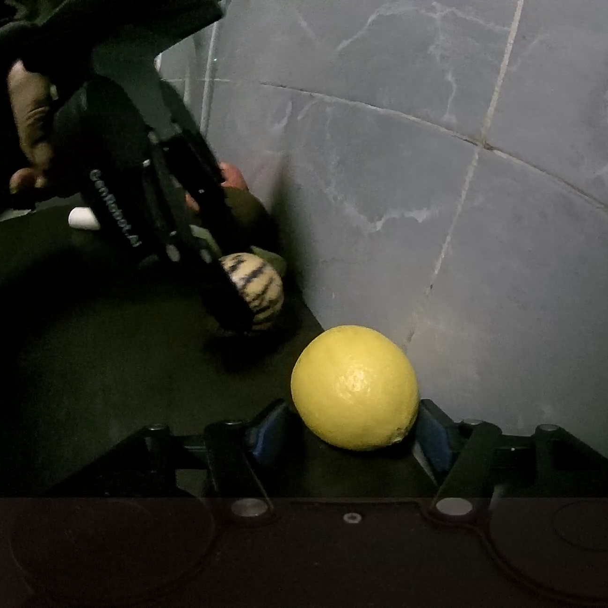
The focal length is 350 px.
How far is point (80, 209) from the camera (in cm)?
26.4
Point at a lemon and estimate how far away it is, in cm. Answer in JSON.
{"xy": [354, 388], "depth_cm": 13.7}
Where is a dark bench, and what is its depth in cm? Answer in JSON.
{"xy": [115, 374], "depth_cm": 16.7}
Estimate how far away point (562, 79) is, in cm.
7.6
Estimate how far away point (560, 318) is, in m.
0.10
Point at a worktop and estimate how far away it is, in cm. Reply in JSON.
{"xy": [91, 374], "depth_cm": 16.2}
